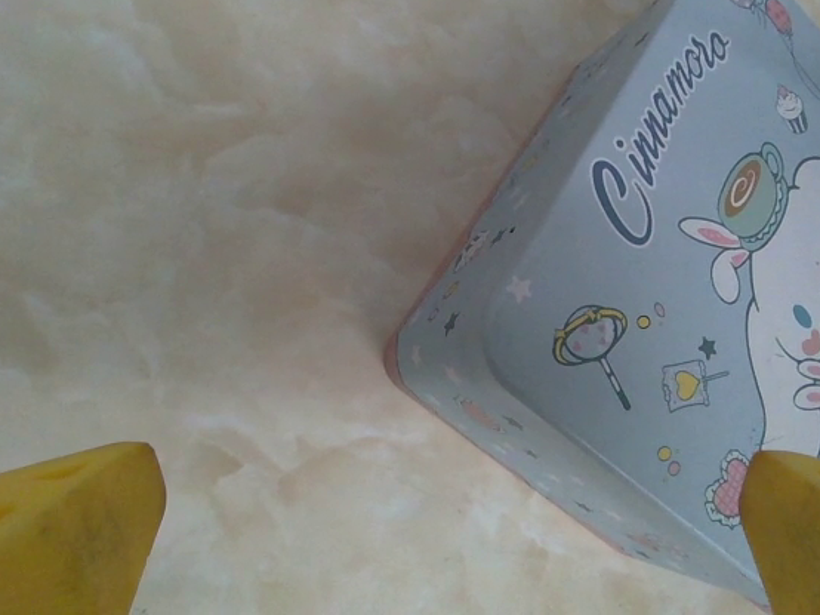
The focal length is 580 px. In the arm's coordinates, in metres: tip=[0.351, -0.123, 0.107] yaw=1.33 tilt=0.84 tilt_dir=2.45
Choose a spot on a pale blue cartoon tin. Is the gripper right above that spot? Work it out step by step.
Pale blue cartoon tin: at (694, 274)
Where the gripper would land: (315, 455)
Gap right in the image ≈ 0.078 m
Gap up in the image ≈ 0.046 m
Image right, in the arm's axes = (cos(yaw), sin(yaw)) = (cos(1.33), sin(1.33)) = (0.238, 0.971)
Image up, in the arm's axes = (-sin(yaw), cos(yaw)) = (-0.971, 0.238)
Move = gap right × image right + gap up × image up = 0.078 × (0.238, 0.971) + 0.046 × (-0.971, 0.238) = (-0.026, 0.087) m
Goal = tip + move = (0.351, -0.123) + (-0.026, 0.087) = (0.325, -0.036) m
Length of the move = √((-0.026)² + 0.087²) = 0.091 m
Lined up (within 0.02 m)? 0.091 ≥ 0.02, so no
